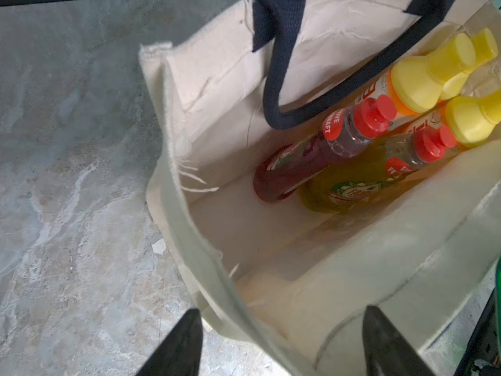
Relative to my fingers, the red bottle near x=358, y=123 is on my right.
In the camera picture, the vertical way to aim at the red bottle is up.
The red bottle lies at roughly 22.2cm from the camera.
